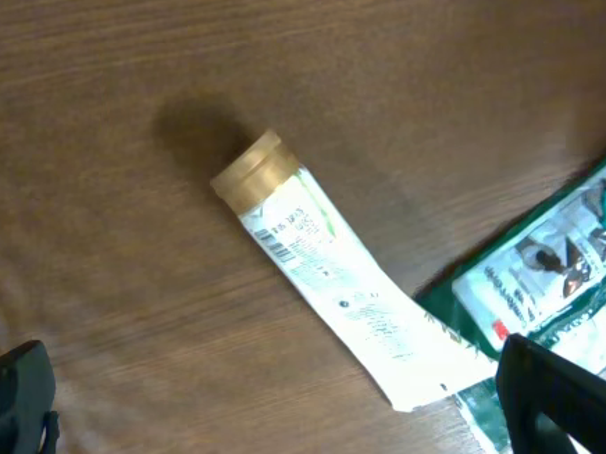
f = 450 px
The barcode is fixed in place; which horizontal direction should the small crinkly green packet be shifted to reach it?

left

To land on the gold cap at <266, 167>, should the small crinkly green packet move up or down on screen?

up

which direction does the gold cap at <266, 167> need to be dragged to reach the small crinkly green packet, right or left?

right

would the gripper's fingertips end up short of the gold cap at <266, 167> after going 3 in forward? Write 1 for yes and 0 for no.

1

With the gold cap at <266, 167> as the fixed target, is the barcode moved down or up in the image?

up

